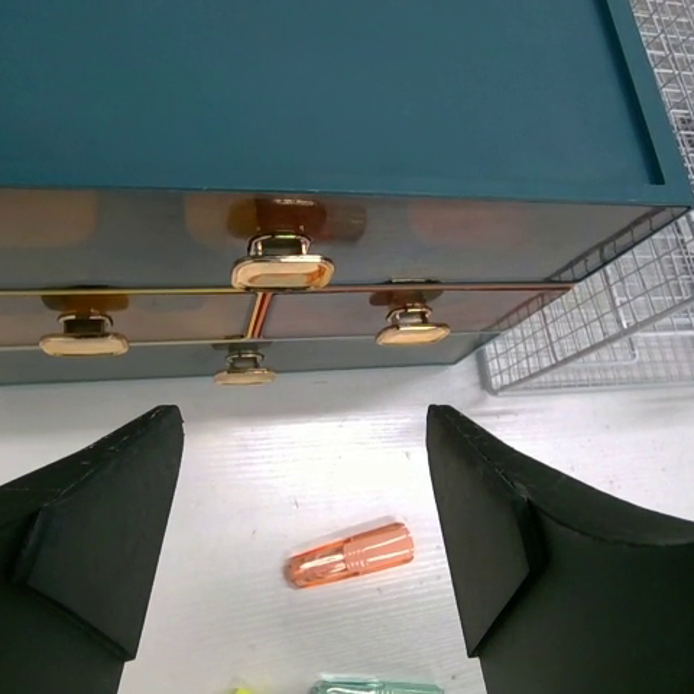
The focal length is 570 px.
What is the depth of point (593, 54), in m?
0.24
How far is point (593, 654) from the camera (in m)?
0.06
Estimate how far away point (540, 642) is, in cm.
7.4
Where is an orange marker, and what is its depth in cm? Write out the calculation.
Location: (349, 557)
Edge pixels: (283, 573), (412, 539)
Apparent size = √((412 − 283)² + (573 − 539)²) = 133 px
Real size ≈ 8.8 cm
Distance from the camera = focal length × real size / apparent size = 570 × 8.8 / 133 = 37.7 cm
